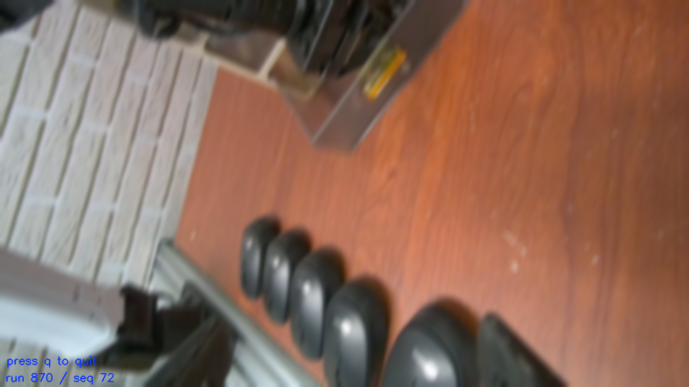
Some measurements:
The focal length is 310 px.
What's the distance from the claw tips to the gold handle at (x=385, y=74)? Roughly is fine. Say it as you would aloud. twenty-three centimetres
